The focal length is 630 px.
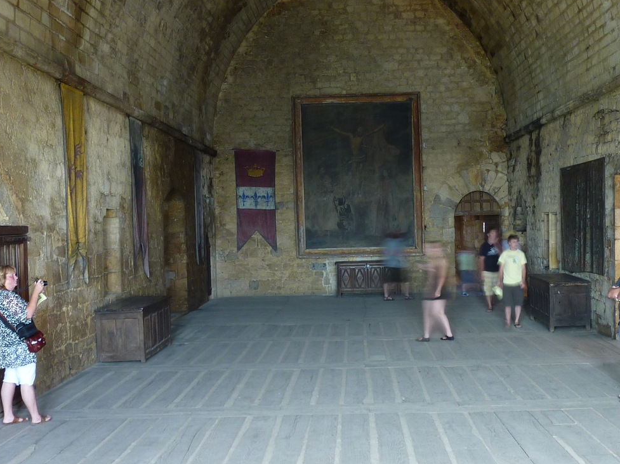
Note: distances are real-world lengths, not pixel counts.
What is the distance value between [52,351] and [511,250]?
6718 mm

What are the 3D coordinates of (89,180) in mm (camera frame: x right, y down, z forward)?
(-2875, -670, 8316)

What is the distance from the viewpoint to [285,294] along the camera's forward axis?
1512cm

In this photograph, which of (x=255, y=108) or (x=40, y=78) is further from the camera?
(x=255, y=108)

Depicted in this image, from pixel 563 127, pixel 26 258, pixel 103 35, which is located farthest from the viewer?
pixel 563 127

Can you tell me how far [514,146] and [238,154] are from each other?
6.47m

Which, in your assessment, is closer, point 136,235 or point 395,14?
point 136,235

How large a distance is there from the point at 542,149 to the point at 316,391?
7.86 metres

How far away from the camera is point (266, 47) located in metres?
15.1

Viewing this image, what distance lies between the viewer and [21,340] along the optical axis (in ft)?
18.5

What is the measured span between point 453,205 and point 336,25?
509 centimetres

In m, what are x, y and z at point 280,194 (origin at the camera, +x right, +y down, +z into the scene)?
(-0.71, -0.89, 15.19)

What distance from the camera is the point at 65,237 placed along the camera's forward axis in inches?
298

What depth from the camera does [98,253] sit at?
28.2ft

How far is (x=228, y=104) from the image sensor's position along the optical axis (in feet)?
50.1

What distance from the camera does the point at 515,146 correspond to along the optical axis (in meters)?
14.0

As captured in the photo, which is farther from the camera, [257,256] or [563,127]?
[257,256]

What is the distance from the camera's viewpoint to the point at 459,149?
14.9 metres

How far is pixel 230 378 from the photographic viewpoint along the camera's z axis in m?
7.21

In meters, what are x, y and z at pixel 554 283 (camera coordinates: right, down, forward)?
(3.76, 0.79, 9.41)

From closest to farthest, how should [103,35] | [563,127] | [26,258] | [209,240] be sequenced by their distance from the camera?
1. [26,258]
2. [103,35]
3. [563,127]
4. [209,240]

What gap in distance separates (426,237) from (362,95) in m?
3.73

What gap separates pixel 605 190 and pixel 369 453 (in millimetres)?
6218
